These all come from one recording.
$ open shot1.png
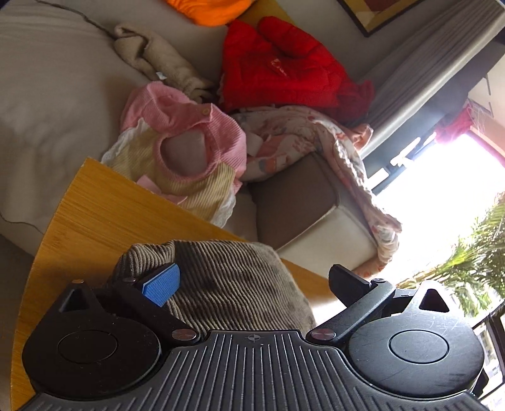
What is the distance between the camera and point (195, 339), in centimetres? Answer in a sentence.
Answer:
The camera is separated from point (195, 339) by 6.0 cm.
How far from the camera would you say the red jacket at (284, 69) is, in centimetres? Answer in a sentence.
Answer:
From the viewpoint of this photo, the red jacket at (284, 69) is 62.1 cm away.
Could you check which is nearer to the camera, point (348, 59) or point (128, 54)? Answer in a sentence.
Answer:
Weighing point (348, 59) against point (128, 54) for camera distance, the nearer is point (128, 54).
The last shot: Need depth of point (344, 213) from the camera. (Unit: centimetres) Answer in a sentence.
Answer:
From where the picture was taken, point (344, 213) is about 40.4 cm away.
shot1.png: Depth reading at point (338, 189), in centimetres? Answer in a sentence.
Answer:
Point (338, 189) sits 41.5 cm from the camera.
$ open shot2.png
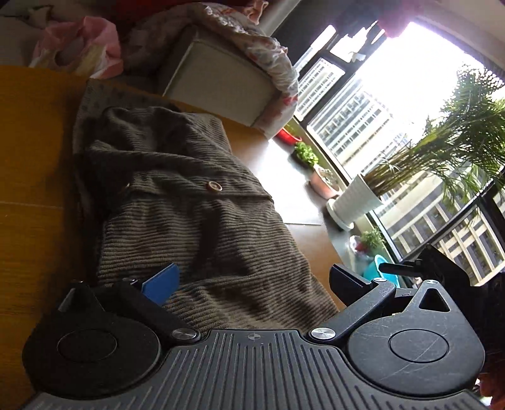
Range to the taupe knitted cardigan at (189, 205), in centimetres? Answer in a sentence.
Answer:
In camera coordinates, the taupe knitted cardigan at (189, 205) has a depth of 18.5 cm.
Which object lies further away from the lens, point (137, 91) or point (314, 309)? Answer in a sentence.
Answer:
Of point (137, 91) and point (314, 309), the one farther from the camera is point (137, 91).
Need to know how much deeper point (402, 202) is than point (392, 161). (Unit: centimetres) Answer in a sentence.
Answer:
Compared with point (392, 161), point (402, 202) is farther from the lens by 28.1 cm.
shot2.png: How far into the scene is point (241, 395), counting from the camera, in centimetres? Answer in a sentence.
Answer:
The z-distance from the camera to point (241, 395) is 3.9 cm.
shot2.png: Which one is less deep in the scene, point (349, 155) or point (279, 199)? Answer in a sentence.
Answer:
Looking at point (349, 155) and point (279, 199), the camera sits closer to point (279, 199).
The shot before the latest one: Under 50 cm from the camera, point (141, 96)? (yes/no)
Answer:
Yes.
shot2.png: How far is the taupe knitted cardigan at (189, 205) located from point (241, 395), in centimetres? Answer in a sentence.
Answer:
The straight-line distance between the taupe knitted cardigan at (189, 205) and point (241, 395) is 15.9 cm.
